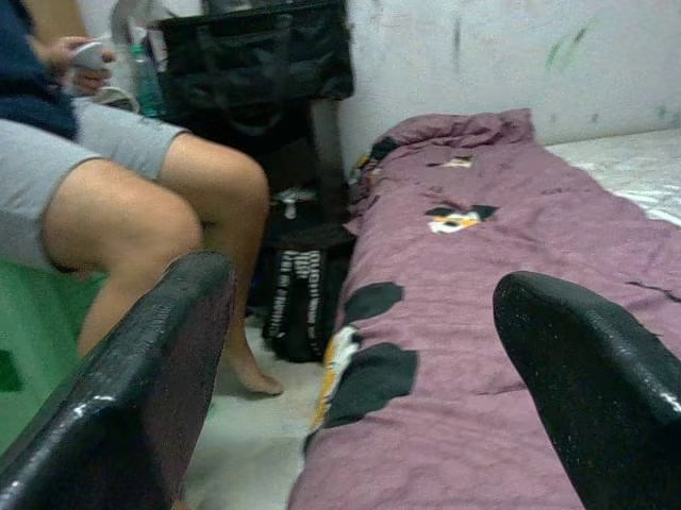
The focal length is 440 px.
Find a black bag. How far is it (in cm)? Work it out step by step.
Pixel: (242, 66)
Opposite edges: (162, 85), (349, 56)
Size in pixels = √((349 − 162)² + (85 − 56)²) = 189 px
Physical size ≈ 47.0 cm
Distance from the camera = focal length × physical size / size in pixels = 440 × 47.0 / 189 = 109.4 cm
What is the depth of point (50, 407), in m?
0.057
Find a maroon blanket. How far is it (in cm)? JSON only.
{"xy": [452, 438], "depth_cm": 27.0}
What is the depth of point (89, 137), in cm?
74.5
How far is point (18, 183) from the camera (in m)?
0.483
